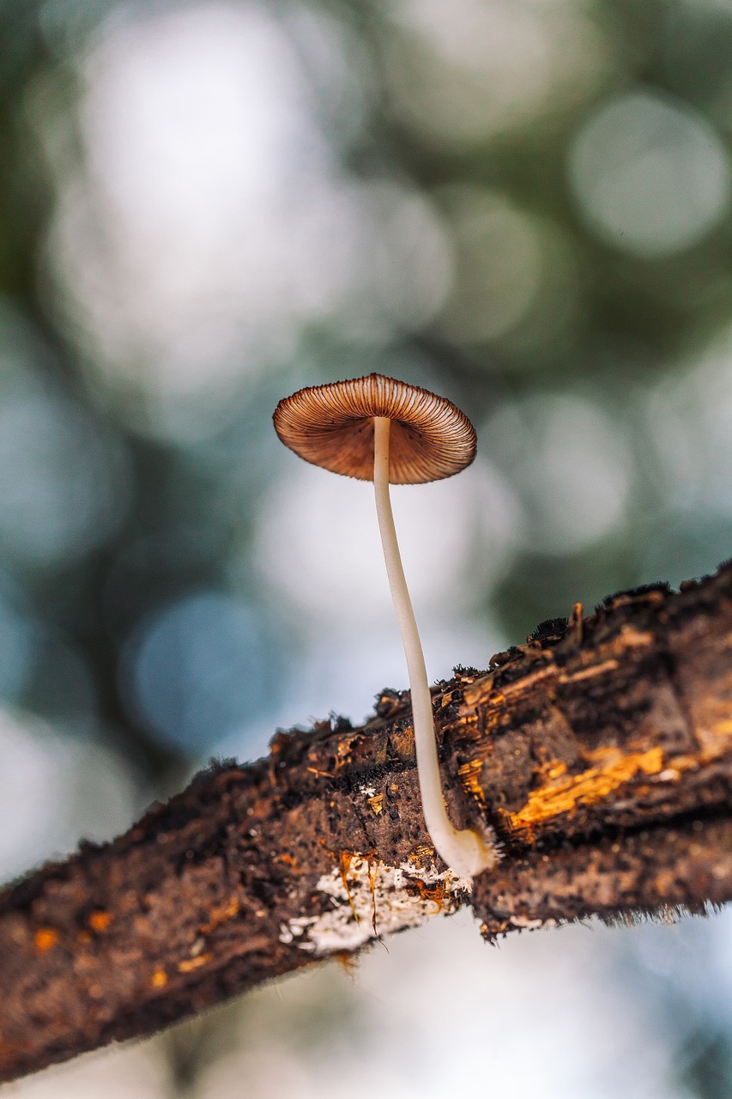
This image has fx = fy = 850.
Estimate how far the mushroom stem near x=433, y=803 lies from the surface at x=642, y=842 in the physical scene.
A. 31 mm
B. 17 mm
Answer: B
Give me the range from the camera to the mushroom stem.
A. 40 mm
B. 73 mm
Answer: B
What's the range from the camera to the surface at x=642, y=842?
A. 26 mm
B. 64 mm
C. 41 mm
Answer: B
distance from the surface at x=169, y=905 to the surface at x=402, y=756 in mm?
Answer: 24 mm
